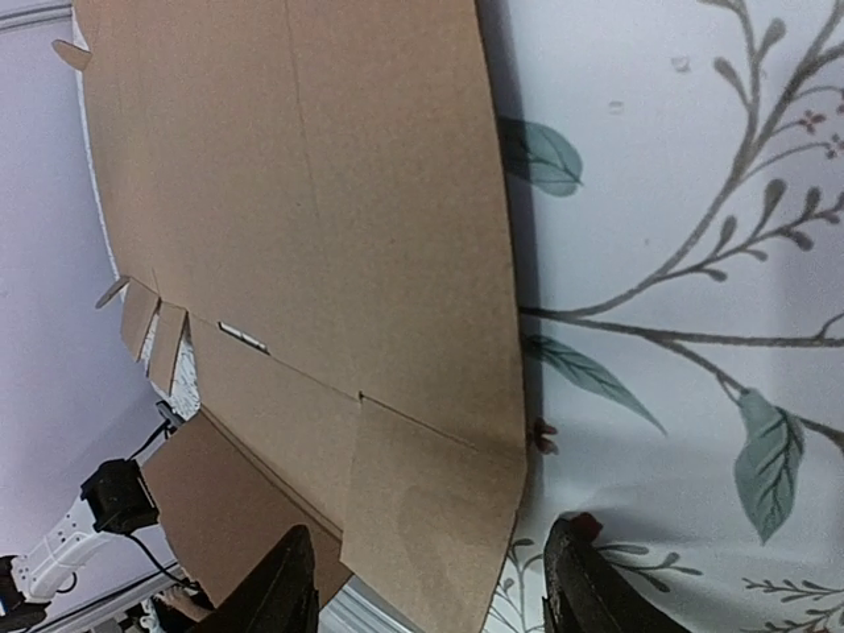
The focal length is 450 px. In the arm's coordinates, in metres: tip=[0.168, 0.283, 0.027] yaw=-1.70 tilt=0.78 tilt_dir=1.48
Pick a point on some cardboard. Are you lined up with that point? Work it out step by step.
Cardboard: at (297, 164)
Going straight down, the gripper lands at: (452, 526)
Error right in the picture ~ -0.063 m
Error up in the picture ~ 0.075 m
Picture right, in the arm's axes = (cos(yaw), sin(yaw)) = (cos(-1.70), sin(-1.70)) = (-0.129, -0.992)
Picture up, in the arm's axes = (-sin(yaw), cos(yaw)) = (0.992, -0.129)
Move = error right * picture right + error up * picture up = -0.063 * (-0.129, -0.992) + 0.075 * (0.992, -0.129) = (0.083, 0.053) m
Goal = tip + move = (0.168, 0.283) + (0.083, 0.053) = (0.251, 0.336) m
Length of the move = sqrt(0.083**2 + 0.053**2) = 0.098 m
Lined up (within 0.02 m)? 0.098 >= 0.02, so no
